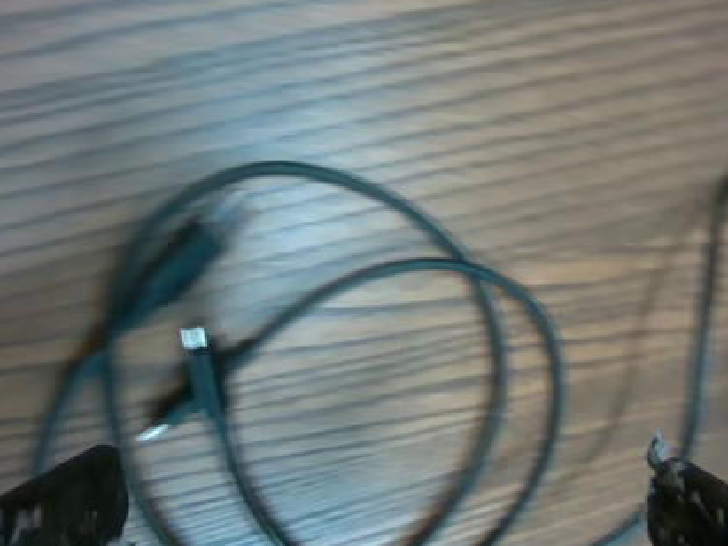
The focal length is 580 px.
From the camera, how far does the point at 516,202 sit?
21.2 cm

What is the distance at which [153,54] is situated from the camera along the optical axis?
17.5 cm

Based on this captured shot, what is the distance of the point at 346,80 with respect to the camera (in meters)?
0.192

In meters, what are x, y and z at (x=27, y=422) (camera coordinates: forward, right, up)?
(0.172, -0.098, -0.044)

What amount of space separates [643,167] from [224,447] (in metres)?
0.191

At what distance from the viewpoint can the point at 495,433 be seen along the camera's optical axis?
216 mm

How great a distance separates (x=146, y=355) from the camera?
180mm

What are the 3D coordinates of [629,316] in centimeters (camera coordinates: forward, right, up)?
(23.0, 10.9, -1.8)

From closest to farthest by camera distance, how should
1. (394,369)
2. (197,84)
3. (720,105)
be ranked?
(197,84), (394,369), (720,105)

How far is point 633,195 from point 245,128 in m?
0.153

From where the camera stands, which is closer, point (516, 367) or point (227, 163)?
point (227, 163)

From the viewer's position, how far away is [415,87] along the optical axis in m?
0.199

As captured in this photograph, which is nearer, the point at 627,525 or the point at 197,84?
the point at 197,84

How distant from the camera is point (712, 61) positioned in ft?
0.768

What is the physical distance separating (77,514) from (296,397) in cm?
11.3

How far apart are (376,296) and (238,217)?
5.3cm

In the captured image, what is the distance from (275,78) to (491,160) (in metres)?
0.081

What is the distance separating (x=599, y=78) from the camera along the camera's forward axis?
0.219m

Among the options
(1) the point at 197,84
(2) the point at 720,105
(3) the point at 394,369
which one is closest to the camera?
(1) the point at 197,84

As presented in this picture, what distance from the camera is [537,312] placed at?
0.218m

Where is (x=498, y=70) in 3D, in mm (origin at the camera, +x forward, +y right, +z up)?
(207, 49, 74)

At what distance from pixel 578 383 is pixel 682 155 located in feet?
0.346

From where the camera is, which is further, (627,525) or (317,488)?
(627,525)
